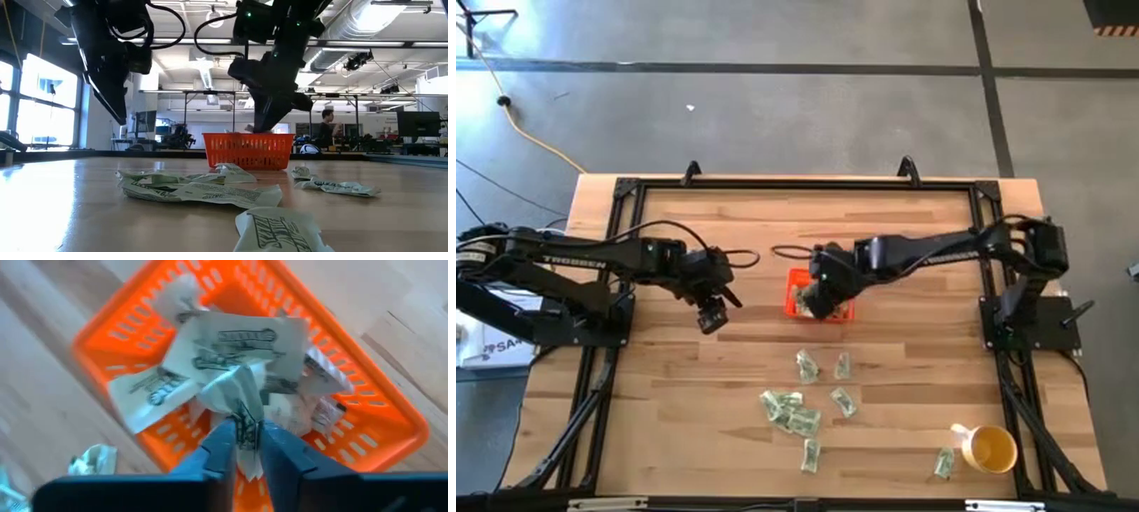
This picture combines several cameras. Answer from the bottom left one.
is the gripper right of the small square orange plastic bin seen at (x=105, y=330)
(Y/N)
Y
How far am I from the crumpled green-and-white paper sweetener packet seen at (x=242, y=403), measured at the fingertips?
approx 17mm
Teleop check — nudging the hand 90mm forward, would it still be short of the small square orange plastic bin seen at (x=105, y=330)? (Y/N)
N
